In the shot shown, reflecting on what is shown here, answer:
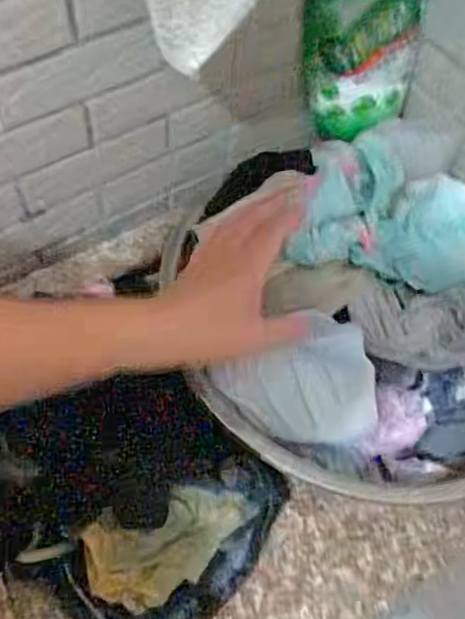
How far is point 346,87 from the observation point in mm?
640

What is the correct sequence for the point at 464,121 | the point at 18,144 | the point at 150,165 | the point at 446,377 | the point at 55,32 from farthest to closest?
the point at 464,121 → the point at 150,165 → the point at 446,377 → the point at 18,144 → the point at 55,32

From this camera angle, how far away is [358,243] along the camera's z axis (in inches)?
19.28

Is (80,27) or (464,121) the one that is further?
(464,121)

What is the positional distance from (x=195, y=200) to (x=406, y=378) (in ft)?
1.006

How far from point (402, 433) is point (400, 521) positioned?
8.6cm

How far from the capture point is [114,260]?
609 mm

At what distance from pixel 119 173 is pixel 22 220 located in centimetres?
10.1

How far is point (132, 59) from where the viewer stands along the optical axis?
19.16 inches

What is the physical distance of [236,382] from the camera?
480 millimetres

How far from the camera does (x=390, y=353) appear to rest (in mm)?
500

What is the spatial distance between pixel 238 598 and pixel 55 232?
36.6 centimetres

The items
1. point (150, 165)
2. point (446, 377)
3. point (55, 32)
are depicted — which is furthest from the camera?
point (150, 165)

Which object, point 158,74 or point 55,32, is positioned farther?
point 158,74

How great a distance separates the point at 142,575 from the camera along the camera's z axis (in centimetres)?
48.1

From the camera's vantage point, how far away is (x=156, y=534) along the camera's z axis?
1.622 feet

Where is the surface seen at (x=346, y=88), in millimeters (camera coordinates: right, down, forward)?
(118, -229, 641)

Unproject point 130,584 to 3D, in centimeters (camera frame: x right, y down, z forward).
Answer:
(-8.0, 21.7, 47.6)

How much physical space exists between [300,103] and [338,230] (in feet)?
0.732

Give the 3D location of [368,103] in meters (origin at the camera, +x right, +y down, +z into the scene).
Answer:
(0.145, -0.220, 0.659)

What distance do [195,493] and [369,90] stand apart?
1.454ft

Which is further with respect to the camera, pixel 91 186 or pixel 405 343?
pixel 91 186

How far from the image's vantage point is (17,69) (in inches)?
17.03
